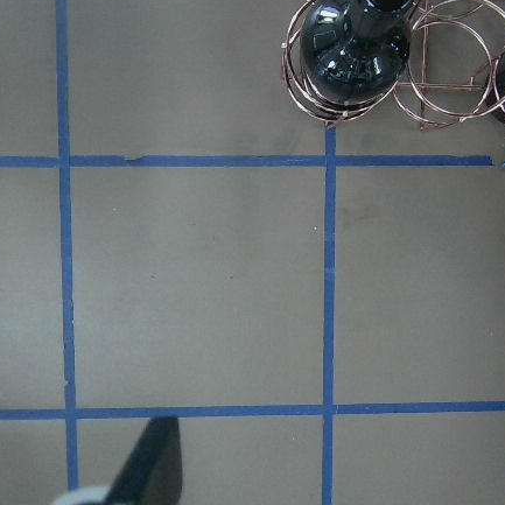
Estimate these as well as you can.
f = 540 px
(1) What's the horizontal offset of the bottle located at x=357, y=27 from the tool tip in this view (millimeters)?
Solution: right by 17 millimeters
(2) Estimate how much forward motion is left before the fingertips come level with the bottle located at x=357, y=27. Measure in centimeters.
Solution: roughly 14.1 centimeters
